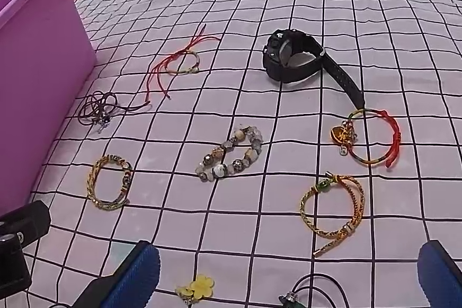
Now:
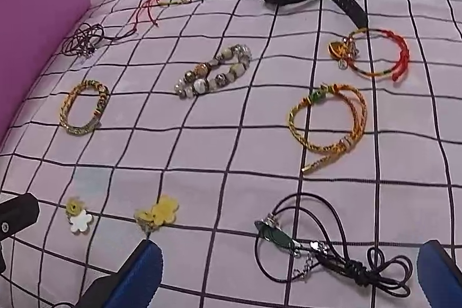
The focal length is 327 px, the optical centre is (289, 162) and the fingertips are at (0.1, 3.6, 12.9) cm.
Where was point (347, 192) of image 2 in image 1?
[350, 270]
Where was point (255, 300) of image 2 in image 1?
out of view
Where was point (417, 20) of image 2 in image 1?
[408, 96]
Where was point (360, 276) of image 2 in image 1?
out of view
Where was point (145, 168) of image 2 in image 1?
[179, 249]
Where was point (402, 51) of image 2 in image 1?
[395, 134]
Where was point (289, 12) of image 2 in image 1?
[292, 89]
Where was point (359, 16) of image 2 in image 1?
[356, 96]
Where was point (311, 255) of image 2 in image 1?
out of view
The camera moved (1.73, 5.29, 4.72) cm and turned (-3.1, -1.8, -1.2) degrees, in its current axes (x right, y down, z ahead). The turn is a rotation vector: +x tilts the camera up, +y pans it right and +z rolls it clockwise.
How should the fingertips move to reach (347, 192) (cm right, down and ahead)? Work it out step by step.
Match in image 1: (350, 270)
Lens distortion: too large to triangulate
Depth by eye ≈ 19.5 cm
Right of the camera = (x − centre x) × depth / focal length = (347 − 289) × 19.5 / 327 = 3.5 cm
Down from the camera = (y − centre y) × depth / focal length = (192 − 162) × 19.5 / 327 = 1.8 cm
Offset = (right, down, depth) − fingertips = (3.5, 1.8, 19.5) − (0.1, 3.6, 12.9) = (3.4, -1.8, 6.6) cm
Would the fingertips close on that exact spot? no
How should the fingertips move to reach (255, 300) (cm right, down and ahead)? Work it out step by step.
Match in image 1: out of view, so can't triangulate
Depth by eye ≈ 16.7 cm
Right of the camera ≈ -1.9 cm
Down from the camera ≈ 7.6 cm
Offset = (right, down, depth) − fingertips = (-1.9, 7.6, 16.7) − (0.1, 3.6, 12.9) = (-2.0, 4.0, 3.8) cm
Would the fingertips close on that exact spot? no
